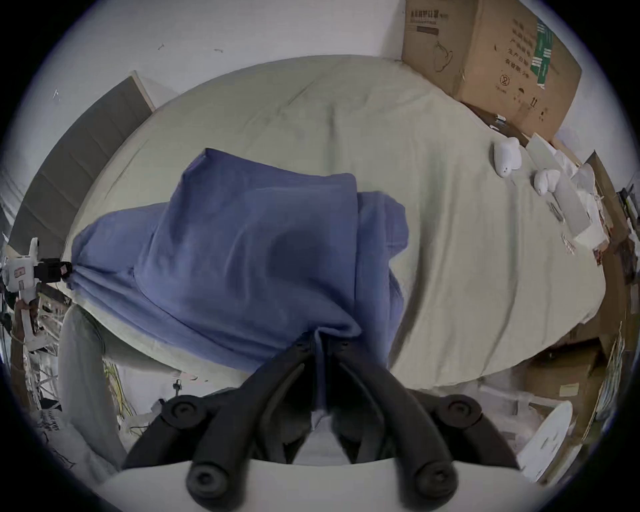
farther from lens, the spot at (242, 143) or the spot at (353, 356): the spot at (242, 143)
d(the spot at (182, 165), the spot at (478, 280)): 42.0 cm
nearer to lens (the spot at (478, 280) / the spot at (442, 179)): the spot at (478, 280)
depth of the spot at (182, 165): 23.2 cm
range delta the spot at (276, 95) minus the spot at (212, 134): 4.6 cm
the spot at (353, 356) to the spot at (242, 143) straight line: 28.9 cm
the spot at (442, 179) → the spot at (212, 134) length: 37.4 cm
